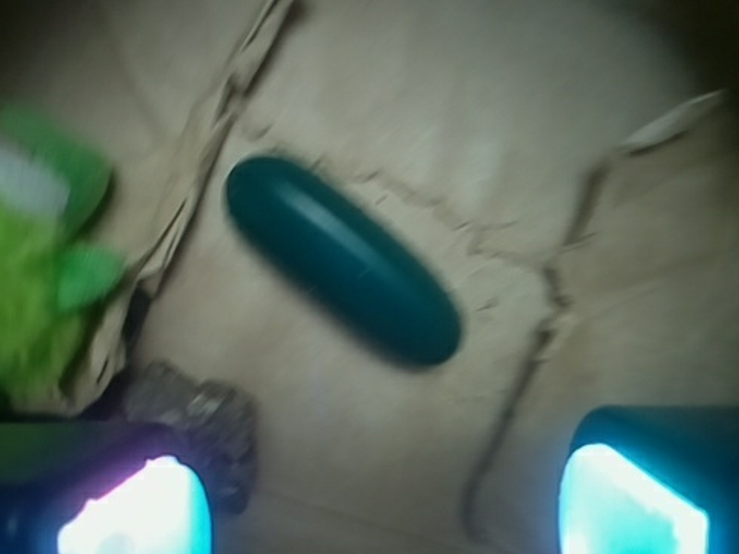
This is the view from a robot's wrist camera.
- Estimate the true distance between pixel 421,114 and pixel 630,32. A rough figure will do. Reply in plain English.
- Taking depth into account, pixel 421,114 and pixel 630,32 are 7 cm apart.
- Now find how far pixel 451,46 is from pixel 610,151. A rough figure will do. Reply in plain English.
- The distance separating pixel 610,151 and pixel 451,46 is roughly 6 cm.
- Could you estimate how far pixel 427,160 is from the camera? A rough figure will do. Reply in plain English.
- Pixel 427,160 has a depth from the camera of 14 cm.
